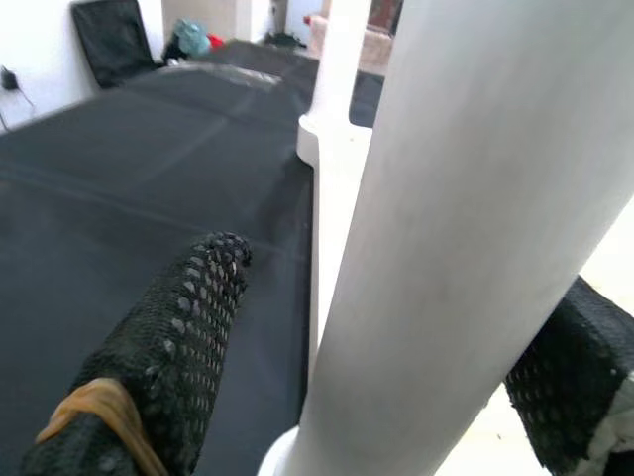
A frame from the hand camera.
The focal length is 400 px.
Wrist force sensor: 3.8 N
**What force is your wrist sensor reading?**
3.8 N

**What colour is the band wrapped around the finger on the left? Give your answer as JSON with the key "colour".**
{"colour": "tan"}

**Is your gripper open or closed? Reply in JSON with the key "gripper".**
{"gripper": "open"}

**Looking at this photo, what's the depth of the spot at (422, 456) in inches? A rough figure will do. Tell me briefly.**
Close to 3 in.

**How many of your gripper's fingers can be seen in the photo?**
Two

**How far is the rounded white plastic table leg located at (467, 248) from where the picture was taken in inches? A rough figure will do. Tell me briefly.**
Around 2 in.

